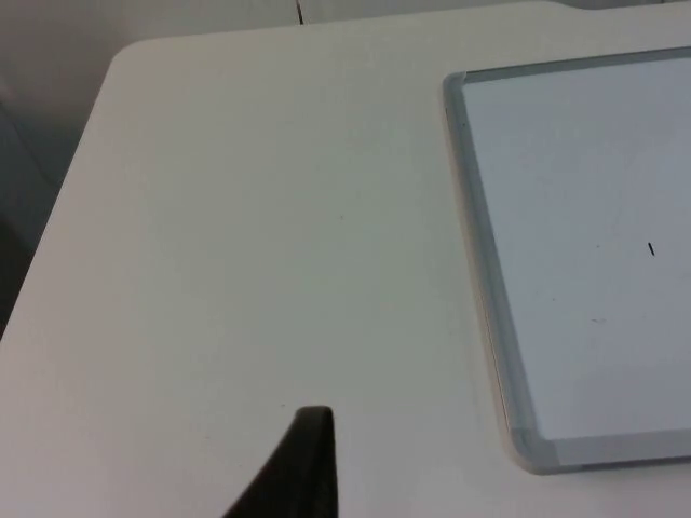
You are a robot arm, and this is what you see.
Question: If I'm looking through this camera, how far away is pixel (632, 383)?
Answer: 41.5 cm

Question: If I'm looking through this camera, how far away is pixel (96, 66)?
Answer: 79.1 cm

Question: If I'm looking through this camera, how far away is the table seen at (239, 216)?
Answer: 55.3 cm

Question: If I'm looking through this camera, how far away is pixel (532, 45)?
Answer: 66.4 cm

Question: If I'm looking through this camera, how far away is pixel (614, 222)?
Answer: 49.9 cm

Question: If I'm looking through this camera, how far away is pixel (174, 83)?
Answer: 69.0 cm

